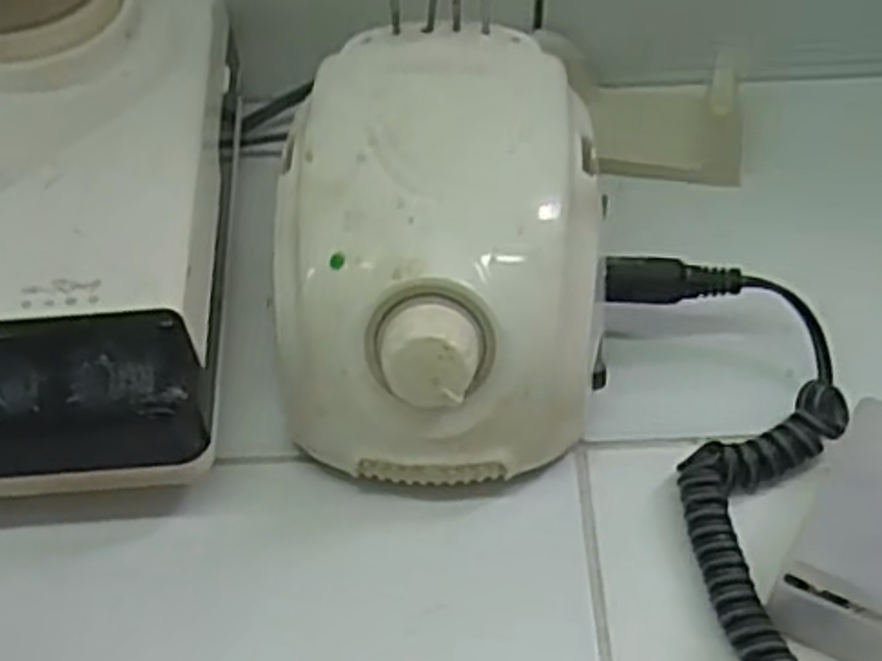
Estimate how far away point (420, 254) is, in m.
0.30
